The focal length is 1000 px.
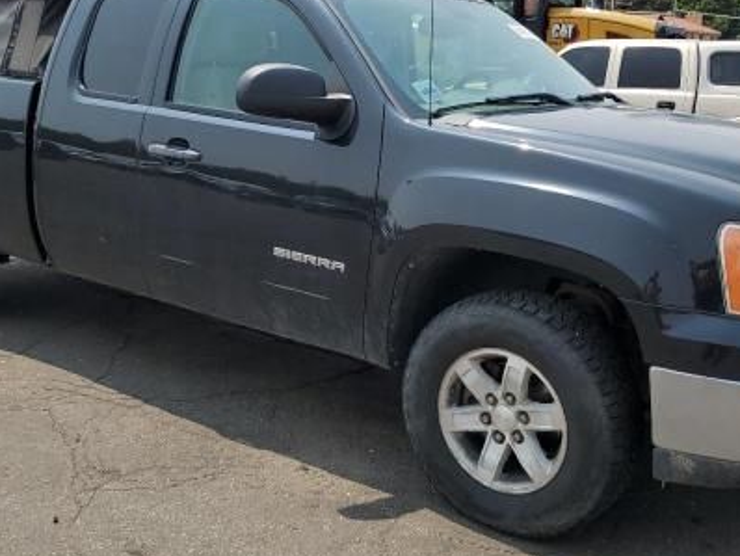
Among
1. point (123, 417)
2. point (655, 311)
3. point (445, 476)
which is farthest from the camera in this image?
point (123, 417)

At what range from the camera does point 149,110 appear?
14.1 ft

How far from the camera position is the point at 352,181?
3.62 m

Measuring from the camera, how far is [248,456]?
13.2ft

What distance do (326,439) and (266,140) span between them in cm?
128

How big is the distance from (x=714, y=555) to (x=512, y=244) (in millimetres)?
1247

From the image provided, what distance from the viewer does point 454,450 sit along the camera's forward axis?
11.3 ft

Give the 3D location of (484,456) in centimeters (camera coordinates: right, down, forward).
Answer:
(39, 60, 339)

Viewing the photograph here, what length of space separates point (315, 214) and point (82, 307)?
281 cm

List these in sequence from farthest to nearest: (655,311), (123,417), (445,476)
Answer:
1. (123,417)
2. (445,476)
3. (655,311)

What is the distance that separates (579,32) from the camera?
15835mm

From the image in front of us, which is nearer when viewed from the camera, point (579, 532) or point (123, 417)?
point (579, 532)

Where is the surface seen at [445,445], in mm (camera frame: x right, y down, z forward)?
(260, 578, 3456)

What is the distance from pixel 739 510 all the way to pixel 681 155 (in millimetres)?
1364

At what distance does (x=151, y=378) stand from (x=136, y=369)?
168 mm

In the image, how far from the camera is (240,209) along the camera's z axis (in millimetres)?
3935

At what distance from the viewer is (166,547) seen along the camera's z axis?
10.8 feet

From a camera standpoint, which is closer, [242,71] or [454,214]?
[454,214]

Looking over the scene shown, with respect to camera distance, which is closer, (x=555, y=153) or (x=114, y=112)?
(x=555, y=153)

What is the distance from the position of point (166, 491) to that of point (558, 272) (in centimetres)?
164

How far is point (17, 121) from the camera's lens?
15.8ft

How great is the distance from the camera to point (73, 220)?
15.2ft

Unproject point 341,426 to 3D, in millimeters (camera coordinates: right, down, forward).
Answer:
(-125, 646, 4350)
